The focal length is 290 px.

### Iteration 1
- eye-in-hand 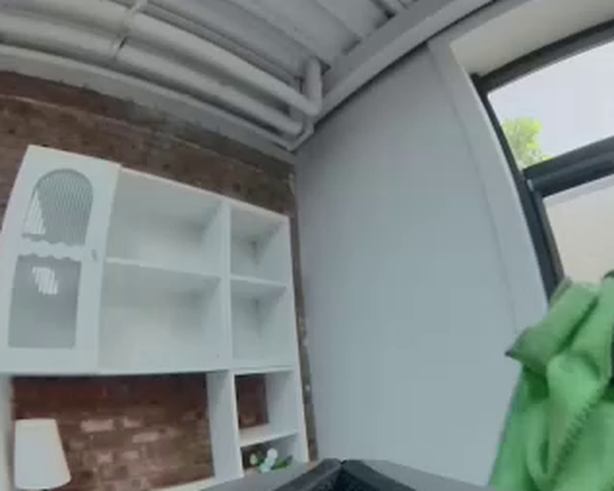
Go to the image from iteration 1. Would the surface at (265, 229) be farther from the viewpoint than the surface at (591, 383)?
yes
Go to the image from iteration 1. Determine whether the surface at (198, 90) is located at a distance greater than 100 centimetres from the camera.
yes

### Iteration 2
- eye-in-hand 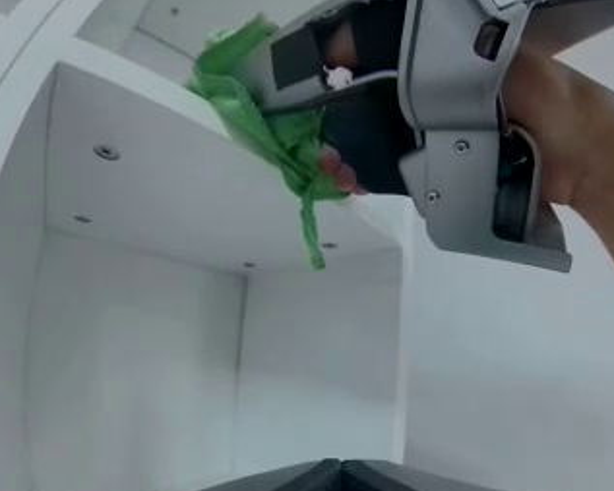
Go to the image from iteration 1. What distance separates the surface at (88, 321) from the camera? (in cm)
68.8
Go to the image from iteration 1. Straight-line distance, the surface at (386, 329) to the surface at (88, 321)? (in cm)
109.1
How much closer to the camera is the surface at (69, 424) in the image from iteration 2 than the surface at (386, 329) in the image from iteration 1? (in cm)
97.7
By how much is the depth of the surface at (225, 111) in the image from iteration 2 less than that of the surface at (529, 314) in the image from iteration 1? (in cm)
64.1
